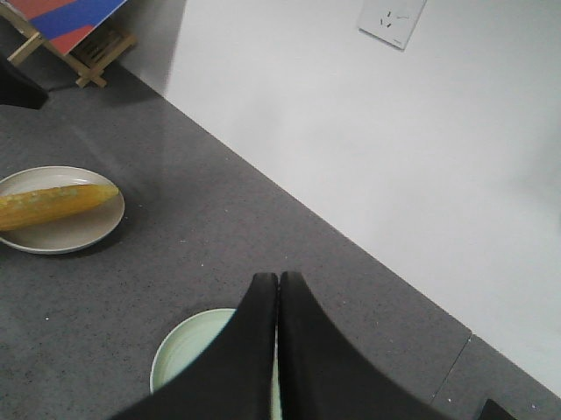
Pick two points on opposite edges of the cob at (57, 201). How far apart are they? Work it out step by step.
Actual size ~ 4.7 cm
Endpoints: (55, 187), (60, 218)
Size in the image = sqrt((60 - 55)**2 + (218 - 187)**2) = 31 px
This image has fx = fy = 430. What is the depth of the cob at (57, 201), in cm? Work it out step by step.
Distance from the camera = focal length * actual size / size in the image = 430 * 4.7 / 31 = 65.2 cm
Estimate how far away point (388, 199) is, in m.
0.762
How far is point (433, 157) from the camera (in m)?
0.685
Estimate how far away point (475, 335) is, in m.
0.719
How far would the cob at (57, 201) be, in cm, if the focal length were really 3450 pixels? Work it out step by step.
Distance from the camera = focal length * actual size / size in the image = 3450 * 4.7 / 31 = 523.1 cm
